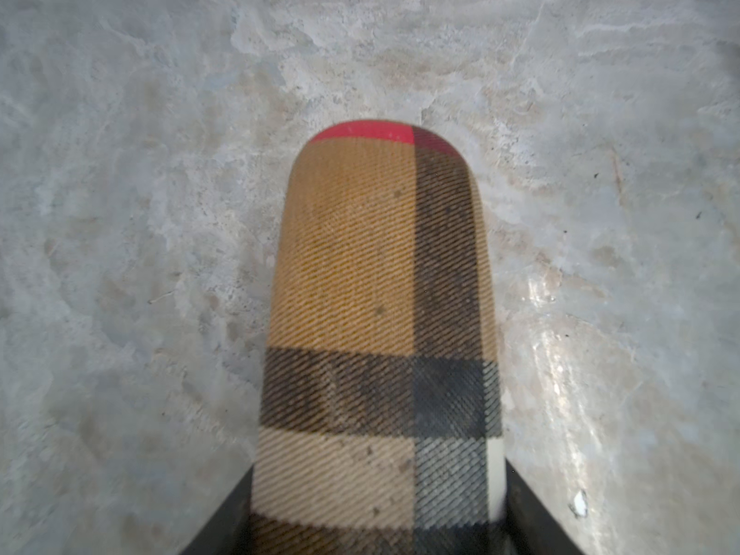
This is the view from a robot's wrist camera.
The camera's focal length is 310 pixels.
### Quick one: depth of the point at (33,400), in millimetres? Roughly is fine.
about 143 mm

### Is the separation between the point at (665,388) and the camera under 62 mm? Write 1 for yes and 0 for no.
0

### Tell me the distance from the camera to the point at (681,142). Measure in millimetres. Roughly is fine.
about 157 mm

### Depth reading at the point at (384,202), in millimetres? Roughly is fine.
about 77 mm

